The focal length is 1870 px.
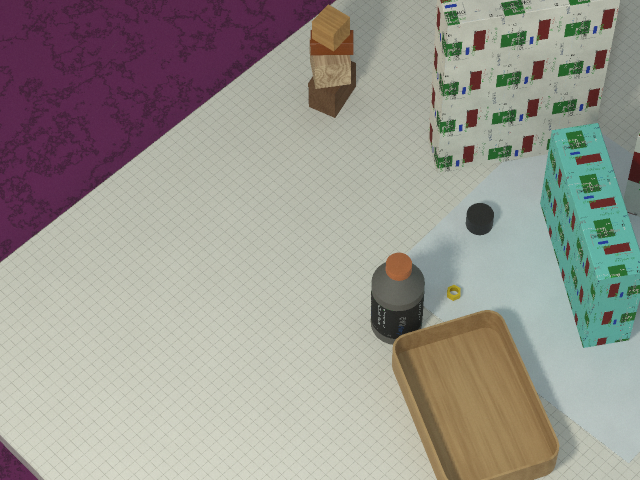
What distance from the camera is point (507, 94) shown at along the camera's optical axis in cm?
224.1

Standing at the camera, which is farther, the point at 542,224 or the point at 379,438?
the point at 542,224

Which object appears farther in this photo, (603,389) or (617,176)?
(617,176)

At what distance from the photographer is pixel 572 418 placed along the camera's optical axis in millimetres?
2171

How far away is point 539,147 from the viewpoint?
2.35 metres

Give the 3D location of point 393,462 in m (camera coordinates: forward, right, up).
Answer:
(2.145, 0.084, -0.256)

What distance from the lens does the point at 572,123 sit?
91.37 inches

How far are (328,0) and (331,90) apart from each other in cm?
98.3

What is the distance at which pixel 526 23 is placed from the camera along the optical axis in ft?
6.99

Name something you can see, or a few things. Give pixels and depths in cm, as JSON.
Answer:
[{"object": "block", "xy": [331, 27], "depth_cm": 228.8}, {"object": "bottle", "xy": [396, 298], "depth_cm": 214.3}]

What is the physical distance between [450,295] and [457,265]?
49 mm

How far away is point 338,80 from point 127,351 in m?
0.44

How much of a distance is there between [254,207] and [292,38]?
0.889 feet

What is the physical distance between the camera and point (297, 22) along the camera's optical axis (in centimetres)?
329.3

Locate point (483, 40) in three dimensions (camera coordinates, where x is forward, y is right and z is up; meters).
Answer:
(2.141, 0.187, 0.229)

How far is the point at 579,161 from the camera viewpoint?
2171mm

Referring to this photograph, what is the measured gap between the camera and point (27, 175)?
3.13 meters
